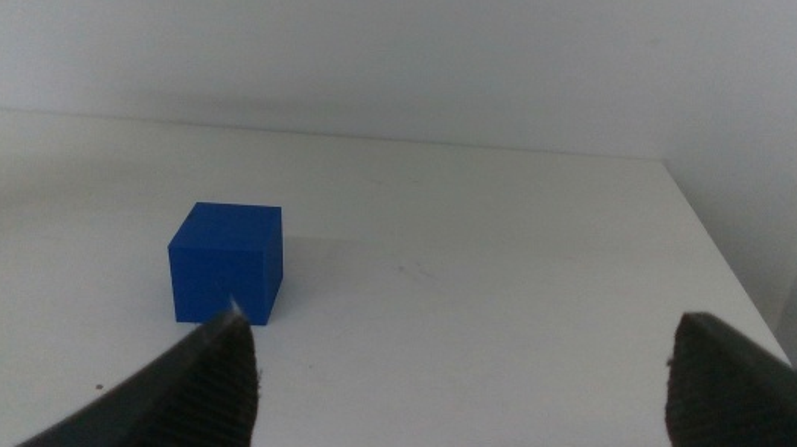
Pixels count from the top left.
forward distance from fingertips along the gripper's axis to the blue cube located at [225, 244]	23 centimeters
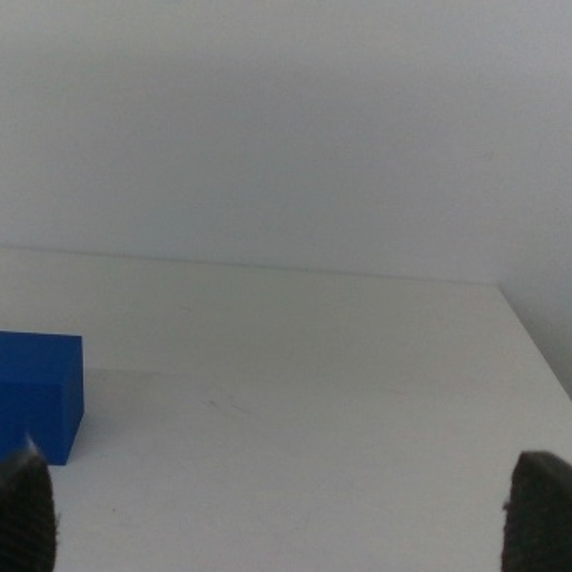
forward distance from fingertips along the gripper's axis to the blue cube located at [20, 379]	23 centimeters
